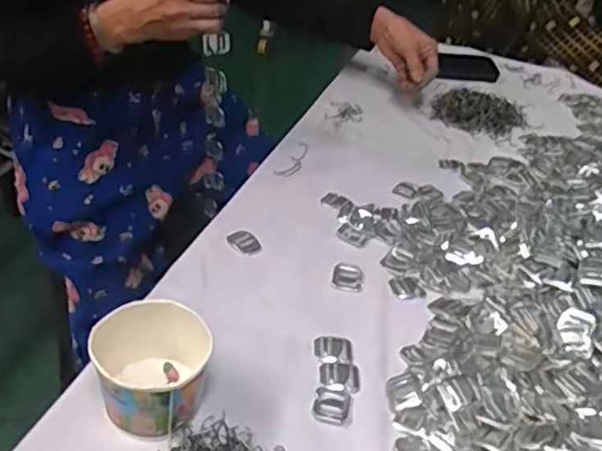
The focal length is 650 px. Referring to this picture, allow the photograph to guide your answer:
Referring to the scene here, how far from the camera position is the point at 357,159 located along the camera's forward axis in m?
0.893

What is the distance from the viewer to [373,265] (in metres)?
0.717

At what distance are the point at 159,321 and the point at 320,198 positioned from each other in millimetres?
321

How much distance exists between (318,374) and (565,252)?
30.6 centimetres

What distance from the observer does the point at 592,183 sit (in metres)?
0.858

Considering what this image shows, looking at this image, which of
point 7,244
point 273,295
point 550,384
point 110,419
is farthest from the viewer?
point 7,244

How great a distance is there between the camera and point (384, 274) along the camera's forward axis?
2.321ft

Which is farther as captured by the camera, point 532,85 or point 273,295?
point 532,85

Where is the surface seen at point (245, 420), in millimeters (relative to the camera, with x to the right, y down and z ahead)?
(-46, 163, 541)

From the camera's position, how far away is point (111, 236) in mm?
960

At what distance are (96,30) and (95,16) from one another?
0.052ft

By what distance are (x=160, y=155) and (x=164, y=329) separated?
1.647 ft

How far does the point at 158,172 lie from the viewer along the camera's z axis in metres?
0.996

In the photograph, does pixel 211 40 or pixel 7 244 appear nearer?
pixel 211 40

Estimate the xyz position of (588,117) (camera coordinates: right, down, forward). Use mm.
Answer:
(449, -169, 1053)

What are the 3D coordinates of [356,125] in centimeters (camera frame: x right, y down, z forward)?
(8.0, -14.7, 96.7)

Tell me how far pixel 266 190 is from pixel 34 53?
0.381 m

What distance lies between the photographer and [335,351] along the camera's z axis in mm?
614

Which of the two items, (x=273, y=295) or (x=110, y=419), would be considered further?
(x=273, y=295)

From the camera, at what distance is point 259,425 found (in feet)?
1.762

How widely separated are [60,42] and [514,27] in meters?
0.843

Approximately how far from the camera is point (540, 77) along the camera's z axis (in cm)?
116.2

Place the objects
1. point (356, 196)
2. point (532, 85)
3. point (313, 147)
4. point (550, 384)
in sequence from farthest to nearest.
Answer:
point (532, 85)
point (313, 147)
point (356, 196)
point (550, 384)
